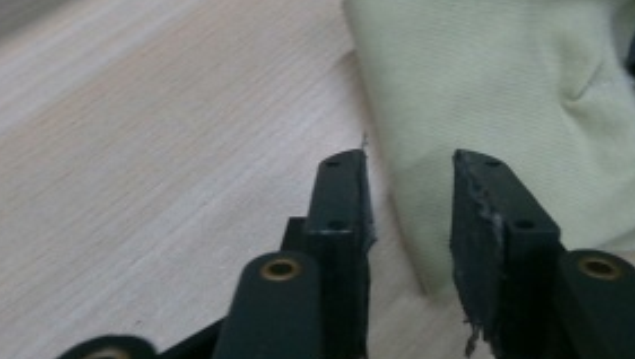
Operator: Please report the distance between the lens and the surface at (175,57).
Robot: 5.5 inches
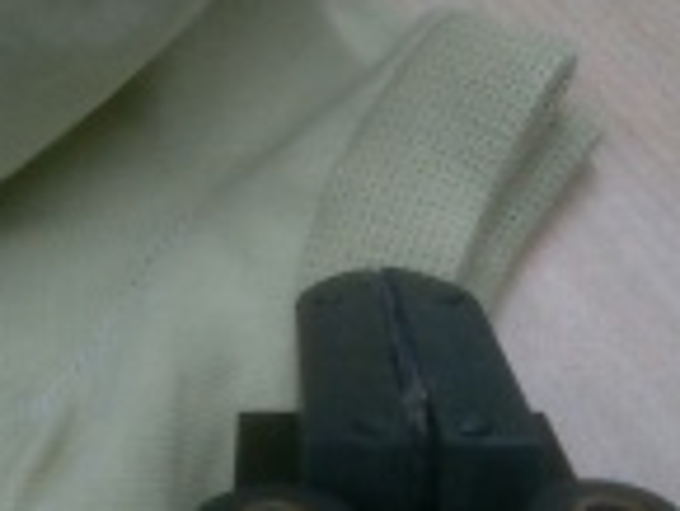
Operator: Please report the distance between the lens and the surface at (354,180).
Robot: 4.4 inches
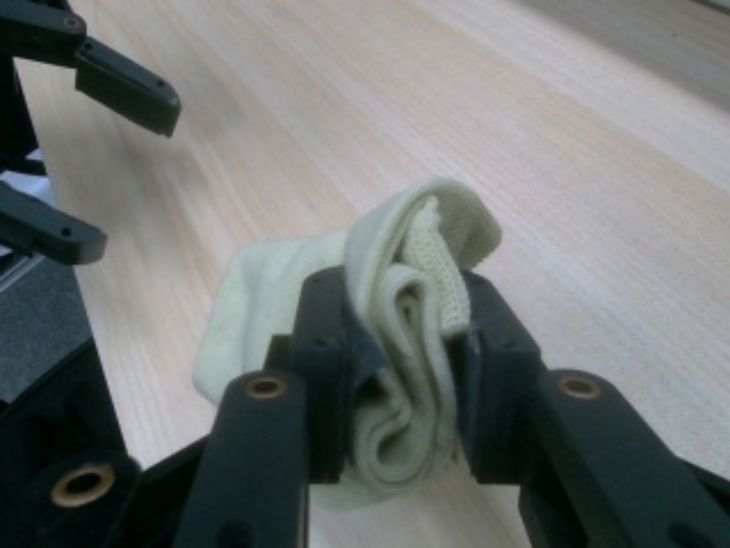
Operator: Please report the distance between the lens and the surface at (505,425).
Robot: 3.0 inches
